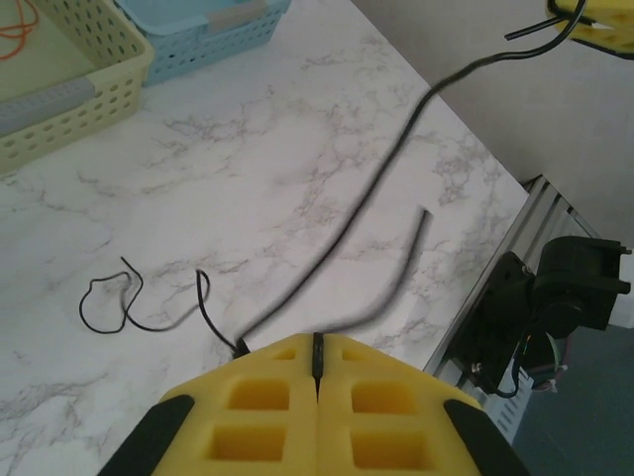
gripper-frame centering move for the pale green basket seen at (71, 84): left 18.3 cm / up 3.4 cm
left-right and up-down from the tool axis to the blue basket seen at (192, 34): left 12.5 cm / up 6.3 cm
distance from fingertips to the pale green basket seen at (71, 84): 29.1 cm
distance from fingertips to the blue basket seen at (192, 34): 37.0 cm
